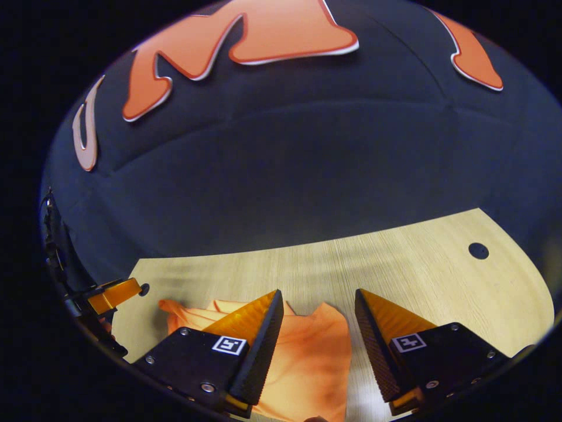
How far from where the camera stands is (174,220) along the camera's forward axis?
13.78 inches

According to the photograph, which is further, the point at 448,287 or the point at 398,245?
the point at 398,245

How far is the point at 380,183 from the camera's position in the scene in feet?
0.843

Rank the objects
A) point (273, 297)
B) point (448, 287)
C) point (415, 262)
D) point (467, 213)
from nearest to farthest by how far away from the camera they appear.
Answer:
point (273, 297) → point (448, 287) → point (415, 262) → point (467, 213)

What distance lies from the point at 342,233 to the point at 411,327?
0.289m

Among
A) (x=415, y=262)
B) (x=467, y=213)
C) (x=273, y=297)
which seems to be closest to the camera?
(x=273, y=297)

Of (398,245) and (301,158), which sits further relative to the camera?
(398,245)

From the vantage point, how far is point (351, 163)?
238mm

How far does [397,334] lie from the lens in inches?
2.47

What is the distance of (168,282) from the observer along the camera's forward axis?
1.217 feet

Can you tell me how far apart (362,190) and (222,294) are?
0.330 metres

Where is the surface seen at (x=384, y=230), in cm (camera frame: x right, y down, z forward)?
(20.8, 4.3, 33.7)

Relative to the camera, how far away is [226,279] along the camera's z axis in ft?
1.154

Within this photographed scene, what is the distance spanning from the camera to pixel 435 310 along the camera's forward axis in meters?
0.164

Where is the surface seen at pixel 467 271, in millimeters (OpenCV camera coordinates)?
(308, 118, 182)

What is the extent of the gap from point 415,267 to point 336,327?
17.3 cm

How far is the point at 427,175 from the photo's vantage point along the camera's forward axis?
232mm

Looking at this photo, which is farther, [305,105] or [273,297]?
[305,105]

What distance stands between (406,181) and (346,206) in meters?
0.110

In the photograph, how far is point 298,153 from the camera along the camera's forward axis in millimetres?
236

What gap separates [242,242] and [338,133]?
293 millimetres

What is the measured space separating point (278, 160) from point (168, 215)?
0.865 ft

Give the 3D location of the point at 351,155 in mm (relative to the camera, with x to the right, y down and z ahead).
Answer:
(91, -86, 229)
